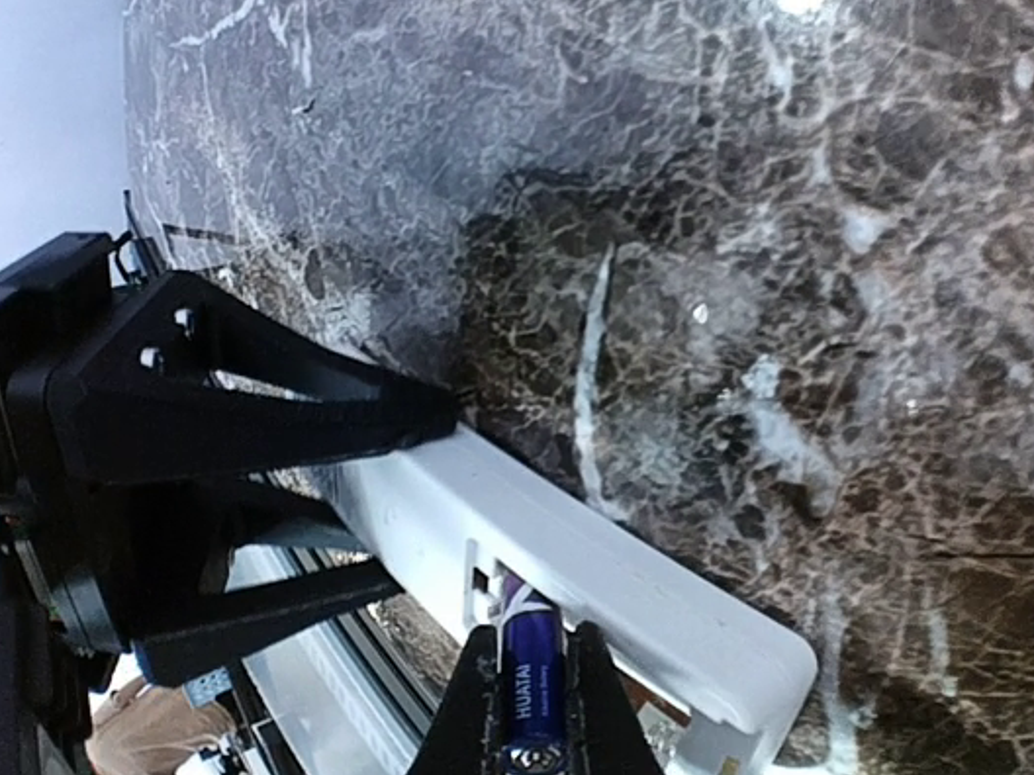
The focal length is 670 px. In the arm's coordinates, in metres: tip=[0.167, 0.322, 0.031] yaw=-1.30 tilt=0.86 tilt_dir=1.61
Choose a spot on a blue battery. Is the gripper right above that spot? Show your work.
Blue battery: at (535, 744)
Going straight down, the gripper lands at: (534, 650)
Error right in the picture: about 0.014 m
Error up in the picture: about 0.000 m
Picture right, in the arm's axes = (cos(yaw), sin(yaw)) = (cos(-1.30), sin(-1.30)) = (0.267, -0.964)
Picture up, in the arm's axes = (-sin(yaw), cos(yaw)) = (0.964, 0.267)
Move = error right * picture right + error up * picture up = 0.014 * (0.267, -0.964) + 0.000 * (0.964, 0.267) = (0.004, -0.013) m
Goal = tip + move = (0.167, 0.322) + (0.004, -0.013) = (0.171, 0.309) m
Length of the move = sqrt(0.004^2 + (-0.013)^2) = 0.014 m
Lined up (within 0.02 m)? 0.014 < 0.02, so yes
